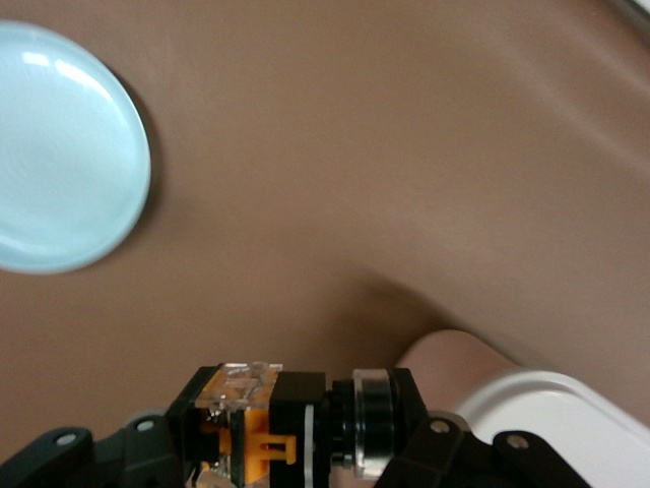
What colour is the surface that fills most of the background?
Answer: Brown
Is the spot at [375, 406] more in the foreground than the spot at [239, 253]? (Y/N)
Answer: Y
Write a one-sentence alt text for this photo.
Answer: A robot gripper's view of a brown surface with a round, glossy light blue plate at the left and a rounded white object at the lower right.
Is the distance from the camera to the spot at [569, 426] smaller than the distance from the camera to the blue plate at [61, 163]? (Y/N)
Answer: Y
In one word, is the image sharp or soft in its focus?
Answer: Soft
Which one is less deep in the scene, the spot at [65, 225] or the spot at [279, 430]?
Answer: the spot at [279, 430]
